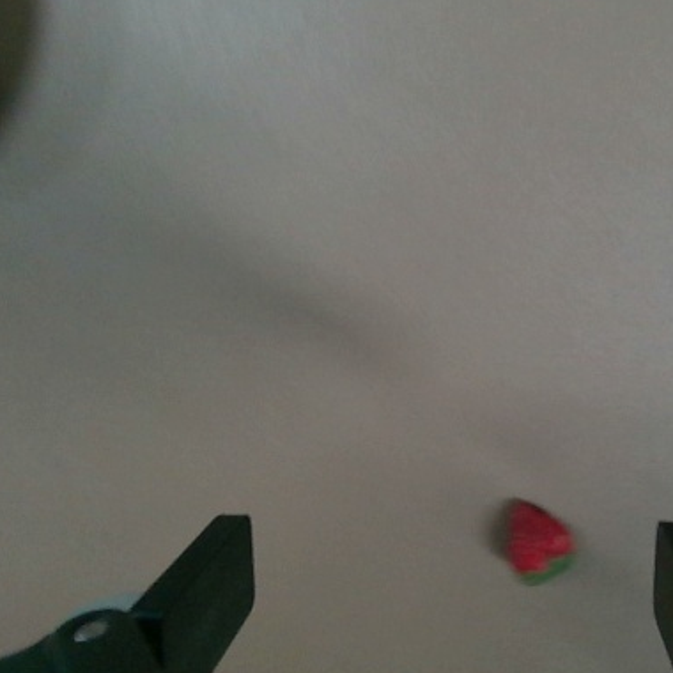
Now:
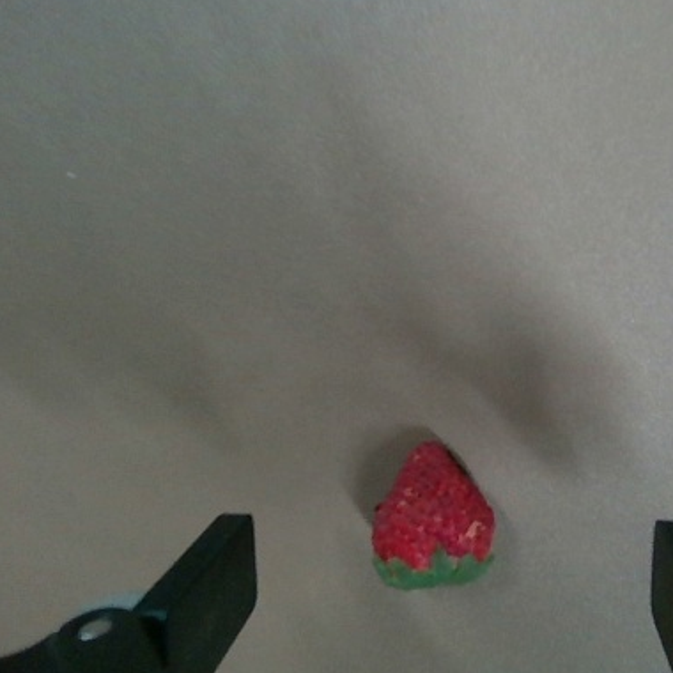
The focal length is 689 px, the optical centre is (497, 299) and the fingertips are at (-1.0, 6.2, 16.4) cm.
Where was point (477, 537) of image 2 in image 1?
[561, 544]
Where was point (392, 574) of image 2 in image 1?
[528, 579]
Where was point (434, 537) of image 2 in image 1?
[540, 550]
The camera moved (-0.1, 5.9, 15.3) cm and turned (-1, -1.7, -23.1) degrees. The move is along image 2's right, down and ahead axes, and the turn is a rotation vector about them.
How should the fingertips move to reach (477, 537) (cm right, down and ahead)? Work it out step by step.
In image 1: (561, 544)
Lens distortion: small
Without the rotation = (561, 544) rotated by (1, 1.7, 23.1) degrees = (482, 541)
Parallax in x = 482 - 477 = 5 px, too small to triangulate
Estimated depth ≈ 17.5 cm
Right of the camera = (x - centre x) * depth / focal length = (477 - 497) * 17.5 / 689 = -0.5 cm
Down from the camera = (y - centre y) * depth / focal length = (537 - 299) * 17.5 / 689 = 6.0 cm
From the fingertips = (right, down, depth) - fingertips = (-0.5, 6.0, 17.5) - (-1.0, 6.2, 16.4) = (0.5, -0.2, 1.1) cm
Is that point where the fingertips would close? maybe
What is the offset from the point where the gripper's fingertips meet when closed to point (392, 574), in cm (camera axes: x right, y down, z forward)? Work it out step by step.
In image 1: (528, 579)
Lens distortion: small
Without the rotation = (528, 579) rotated by (1, 1.7, 23.1) degrees = (438, 559)
Parallax in x = 438 - 392 = 46 px
Pixels from centre = 438 - 497 = -59 px
Depth = (focal length * move right - pixels from centre * move ahead) / parallax = (689 * (-0.1) - (-59) * 15.3) / 46 = (-68.9 - (-902.7)) / 46 = 833.8 / 46 = 18.1 cm
Right of the camera = (x - centre x) * depth / focal length = (392 - 497) * 18.1 / 689 = -2.8 cm
Down from the camera = (y - centre y) * depth / focal length = (574 - 299) * 18.1 / 689 = 7.2 cm
From the fingertips = (right, down, depth) - fingertips = (-2.8, 7.2, 18.1) - (-1.0, 6.2, 16.4) = (-1.8, 1.0, 1.7) cm
Is that point where the fingertips would close? no
